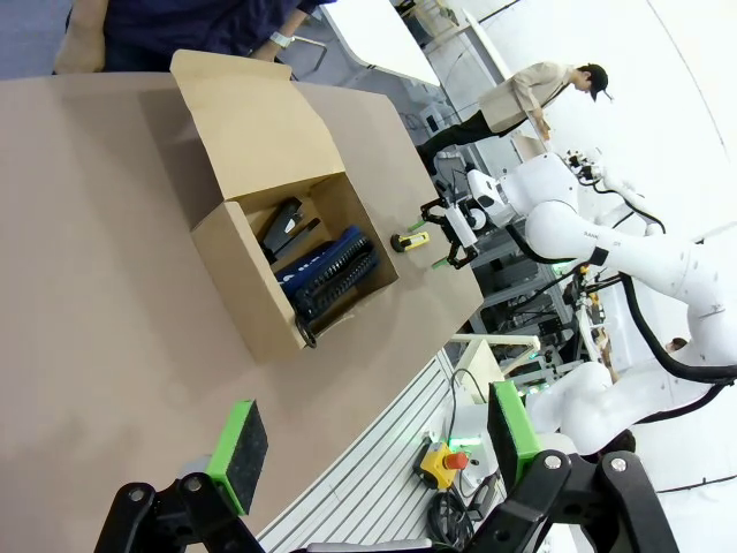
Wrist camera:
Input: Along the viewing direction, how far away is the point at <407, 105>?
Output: Around 321.0 centimetres
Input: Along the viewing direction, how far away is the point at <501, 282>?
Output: Around 269.7 centimetres
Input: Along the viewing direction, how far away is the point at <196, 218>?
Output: Around 48.5 centimetres
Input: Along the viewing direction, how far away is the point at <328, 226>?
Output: Around 65.8 centimetres
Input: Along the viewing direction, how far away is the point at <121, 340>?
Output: Around 36.8 centimetres
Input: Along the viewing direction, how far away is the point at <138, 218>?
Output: Around 42.2 centimetres
